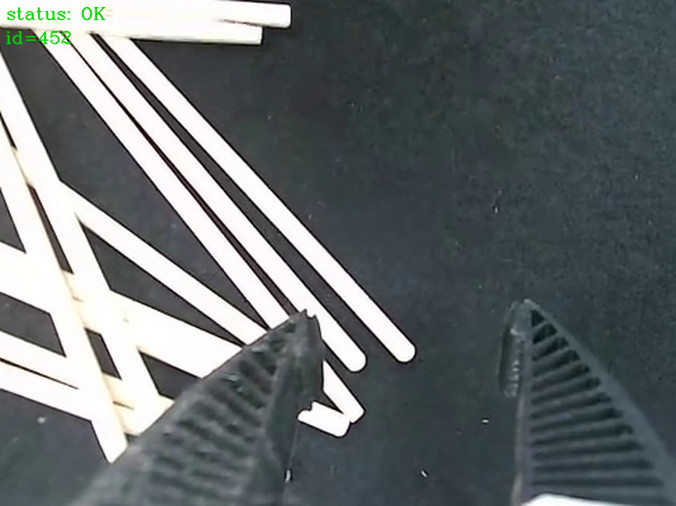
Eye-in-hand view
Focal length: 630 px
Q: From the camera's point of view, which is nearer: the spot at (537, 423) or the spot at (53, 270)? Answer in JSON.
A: {"result": "spot at (537, 423)"}
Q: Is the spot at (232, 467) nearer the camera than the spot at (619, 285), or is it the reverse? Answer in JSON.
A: {"result": "spot at (232, 467)"}
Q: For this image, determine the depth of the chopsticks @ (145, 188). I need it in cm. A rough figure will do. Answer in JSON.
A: {"result_cm": 18}
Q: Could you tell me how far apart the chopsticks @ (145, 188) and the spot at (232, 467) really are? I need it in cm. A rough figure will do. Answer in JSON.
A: {"result_cm": 11}
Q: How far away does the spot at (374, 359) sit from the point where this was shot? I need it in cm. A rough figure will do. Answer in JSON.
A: {"result_cm": 18}
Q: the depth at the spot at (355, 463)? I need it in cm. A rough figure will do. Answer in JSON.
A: {"result_cm": 17}
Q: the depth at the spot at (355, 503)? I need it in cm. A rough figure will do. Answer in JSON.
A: {"result_cm": 17}
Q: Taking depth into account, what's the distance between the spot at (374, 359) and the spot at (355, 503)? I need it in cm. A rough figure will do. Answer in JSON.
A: {"result_cm": 4}
